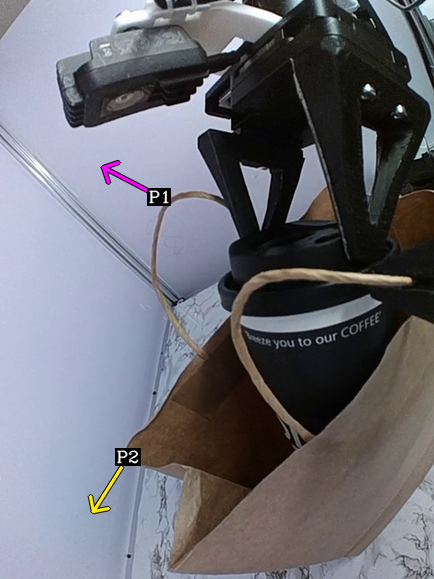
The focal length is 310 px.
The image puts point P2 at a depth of 17.4 in.
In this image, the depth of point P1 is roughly 28.9 in.
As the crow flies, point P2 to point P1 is 31.8 in.
